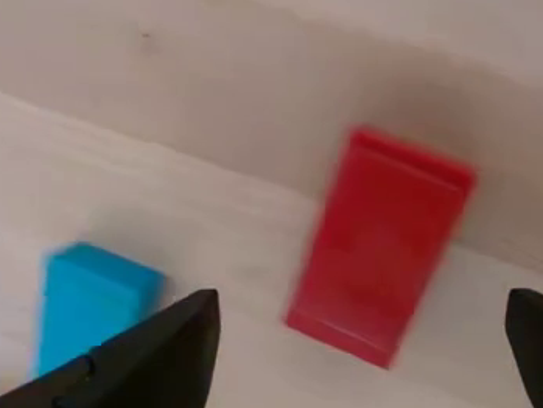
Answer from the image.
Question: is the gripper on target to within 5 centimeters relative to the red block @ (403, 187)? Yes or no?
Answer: Yes

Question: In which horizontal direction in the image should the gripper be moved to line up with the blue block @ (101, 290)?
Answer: Left

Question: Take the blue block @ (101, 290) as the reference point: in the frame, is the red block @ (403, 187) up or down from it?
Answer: Up

